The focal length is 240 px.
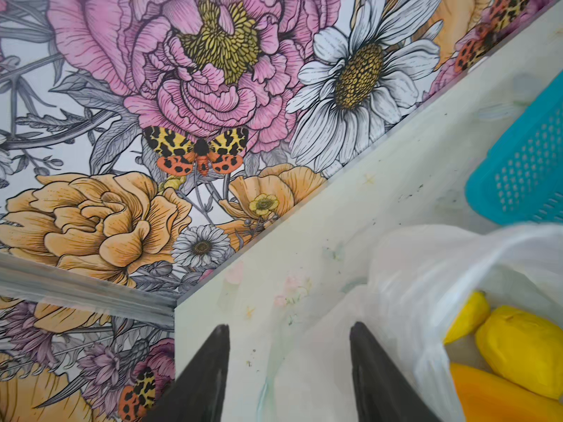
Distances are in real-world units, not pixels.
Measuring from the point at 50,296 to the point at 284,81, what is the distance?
1.755 ft

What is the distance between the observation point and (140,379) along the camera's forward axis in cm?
49.6

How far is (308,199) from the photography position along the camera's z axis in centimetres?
52.7

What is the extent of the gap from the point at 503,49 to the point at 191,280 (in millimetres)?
792

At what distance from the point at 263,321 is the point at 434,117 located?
476 millimetres

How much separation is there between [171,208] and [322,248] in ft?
0.952

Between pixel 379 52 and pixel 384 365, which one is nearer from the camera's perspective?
pixel 384 365

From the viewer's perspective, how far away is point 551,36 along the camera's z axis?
371 millimetres

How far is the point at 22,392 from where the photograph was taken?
362 millimetres

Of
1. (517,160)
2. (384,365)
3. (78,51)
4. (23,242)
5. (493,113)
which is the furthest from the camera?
(23,242)

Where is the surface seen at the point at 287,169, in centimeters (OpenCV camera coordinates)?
(1.2, -7.9, 47.6)

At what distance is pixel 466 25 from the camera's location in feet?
1.298

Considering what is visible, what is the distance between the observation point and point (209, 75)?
332 millimetres

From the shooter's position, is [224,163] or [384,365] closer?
[384,365]

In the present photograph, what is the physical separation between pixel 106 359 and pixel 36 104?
1.372 ft

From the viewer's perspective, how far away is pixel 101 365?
45.6cm

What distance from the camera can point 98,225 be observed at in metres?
0.429

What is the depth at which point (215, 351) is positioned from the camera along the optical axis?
0.079 meters

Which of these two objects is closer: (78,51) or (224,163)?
(78,51)

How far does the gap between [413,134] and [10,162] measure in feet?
2.049

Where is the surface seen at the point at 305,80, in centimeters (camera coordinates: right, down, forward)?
(3.9, -19.6, 37.4)

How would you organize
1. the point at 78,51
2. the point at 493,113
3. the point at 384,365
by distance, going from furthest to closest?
the point at 493,113 → the point at 78,51 → the point at 384,365

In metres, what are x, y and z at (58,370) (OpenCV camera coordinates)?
(-0.358, 0.240, 0.405)
